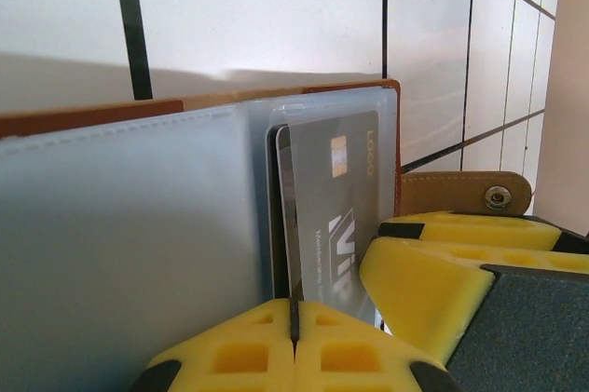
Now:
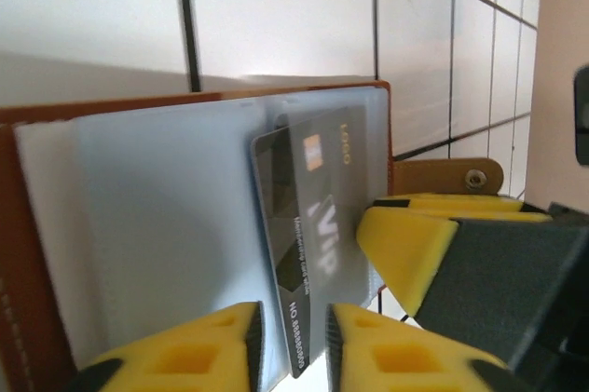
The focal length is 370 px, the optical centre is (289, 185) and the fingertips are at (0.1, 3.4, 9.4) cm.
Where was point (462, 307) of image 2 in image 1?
[496, 381]
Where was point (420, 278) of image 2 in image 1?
[442, 341]
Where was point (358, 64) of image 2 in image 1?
[361, 57]
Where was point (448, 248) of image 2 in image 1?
[480, 305]
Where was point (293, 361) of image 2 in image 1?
out of view
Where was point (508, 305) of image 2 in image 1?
[558, 384]
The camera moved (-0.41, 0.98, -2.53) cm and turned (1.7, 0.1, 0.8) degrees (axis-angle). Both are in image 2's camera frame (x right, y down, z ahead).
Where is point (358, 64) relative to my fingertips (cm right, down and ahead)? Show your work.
Same point in image 1: (361, 57)
Lens distortion: small
Corrected for the turn = (361, 57) rotated by (-1.7, -0.1, -0.8) degrees = (358, 68)
Disparity in y = 68 − 64 = 4 px, too small to triangulate
Depth by eye ≈ 15.9 cm
Right of the camera = (x − centre x) × depth ÷ focal length = (358 − 289) × 15.9 ÷ 370 = 3.0 cm
Down from the camera = (y − centre y) × depth ÷ focal length = (64 − 185) × 15.9 ÷ 370 = -5.2 cm
Offset = (right, down, depth) − fingertips = (3.0, -5.2, 15.9) − (0.1, 3.4, 9.4) = (2.9, -8.6, 6.5) cm
Between the fingers? no
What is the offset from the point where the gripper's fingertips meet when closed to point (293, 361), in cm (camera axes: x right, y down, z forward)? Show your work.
Same point in image 1: out of view, so can't triangulate
Depth by eye ≈ 12.2 cm
Right of the camera = (x − centre x) × depth ÷ focal length = (293 − 289) × 12.2 ÷ 370 = 0.1 cm
Down from the camera = (y − centre y) × depth ÷ focal length = (361 − 185) × 12.2 ÷ 370 = 5.8 cm
Offset = (right, down, depth) − fingertips = (0.1, 5.8, 12.2) − (0.1, 3.4, 9.4) = (0.0, 2.4, 2.8) cm
Between the fingers? no
